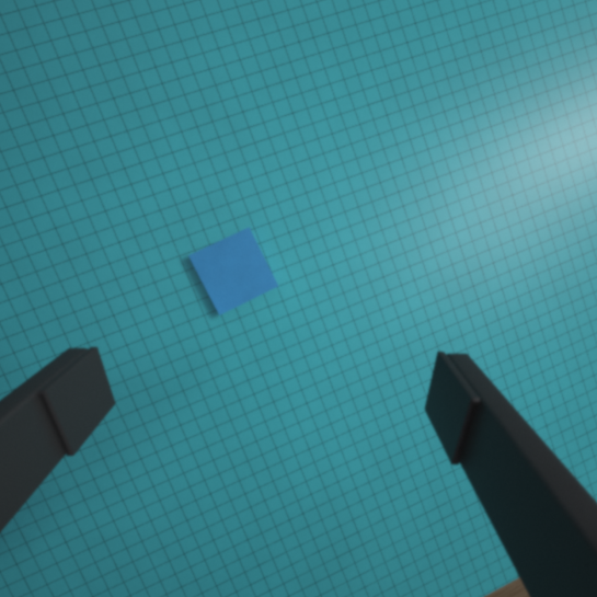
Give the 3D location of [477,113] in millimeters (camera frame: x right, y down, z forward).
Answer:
(135, -139, 227)

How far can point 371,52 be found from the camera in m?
0.215

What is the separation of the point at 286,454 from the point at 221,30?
0.976ft

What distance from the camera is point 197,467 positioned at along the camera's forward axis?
0.682 ft

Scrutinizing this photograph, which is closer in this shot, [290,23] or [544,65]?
[290,23]

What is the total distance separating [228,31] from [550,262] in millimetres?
293

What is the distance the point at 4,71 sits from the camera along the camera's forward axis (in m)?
0.186

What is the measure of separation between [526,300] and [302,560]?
0.864ft

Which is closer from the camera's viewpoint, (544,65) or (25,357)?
(25,357)

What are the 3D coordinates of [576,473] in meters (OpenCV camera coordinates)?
(0.232, 0.147, 0.248)

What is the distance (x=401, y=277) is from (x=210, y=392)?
6.36 inches

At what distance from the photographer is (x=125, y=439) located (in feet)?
0.660

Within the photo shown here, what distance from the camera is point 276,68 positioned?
0.679 ft

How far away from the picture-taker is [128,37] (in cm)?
19.4

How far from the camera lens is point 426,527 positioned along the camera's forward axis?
232 mm

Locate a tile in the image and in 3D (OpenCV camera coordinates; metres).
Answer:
(233, 271), at (-0.044, -0.018, 0.203)

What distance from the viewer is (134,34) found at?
0.639ft
